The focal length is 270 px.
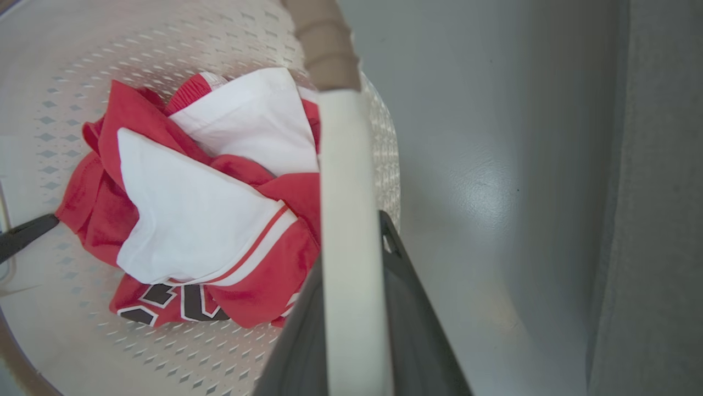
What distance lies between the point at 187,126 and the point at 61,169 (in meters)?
0.12

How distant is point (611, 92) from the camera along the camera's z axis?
0.16 m

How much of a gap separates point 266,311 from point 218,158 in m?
0.11

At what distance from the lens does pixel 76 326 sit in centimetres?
20.0

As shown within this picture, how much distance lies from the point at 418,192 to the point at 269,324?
6.16 inches

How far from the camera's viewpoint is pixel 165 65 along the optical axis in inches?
6.48

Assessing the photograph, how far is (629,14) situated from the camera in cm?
14.5

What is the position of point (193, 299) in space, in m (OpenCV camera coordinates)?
(-0.124, 0.081, 0.208)

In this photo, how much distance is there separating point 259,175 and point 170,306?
13.1cm

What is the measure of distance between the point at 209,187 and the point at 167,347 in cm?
13.9

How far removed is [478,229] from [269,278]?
0.517ft

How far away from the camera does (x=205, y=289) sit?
0.682 ft

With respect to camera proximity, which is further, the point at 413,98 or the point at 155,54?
the point at 413,98

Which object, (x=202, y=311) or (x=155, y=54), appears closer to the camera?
(x=155, y=54)

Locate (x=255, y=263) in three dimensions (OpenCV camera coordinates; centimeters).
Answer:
(-6.4, 4.4, 17.8)

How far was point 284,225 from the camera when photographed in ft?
0.56

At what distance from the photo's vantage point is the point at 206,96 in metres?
0.16

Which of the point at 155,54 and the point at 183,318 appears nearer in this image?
the point at 155,54

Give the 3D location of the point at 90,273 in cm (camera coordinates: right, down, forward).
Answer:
(-21.8, 6.4, 21.6)

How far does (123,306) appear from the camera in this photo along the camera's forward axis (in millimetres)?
199

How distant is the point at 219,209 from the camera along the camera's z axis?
0.535 ft
